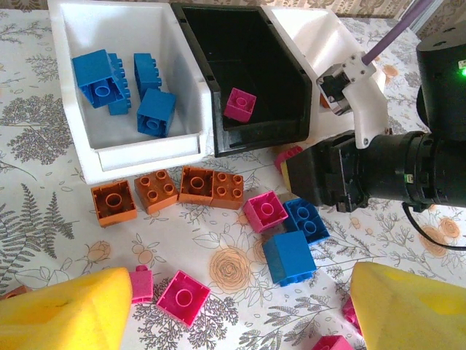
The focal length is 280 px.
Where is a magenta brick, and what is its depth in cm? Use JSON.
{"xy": [182, 297], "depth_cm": 22.3}
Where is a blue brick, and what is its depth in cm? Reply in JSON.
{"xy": [289, 257], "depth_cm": 25.2}
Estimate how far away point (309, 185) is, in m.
0.273
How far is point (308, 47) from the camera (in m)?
0.449
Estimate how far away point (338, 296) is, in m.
0.279
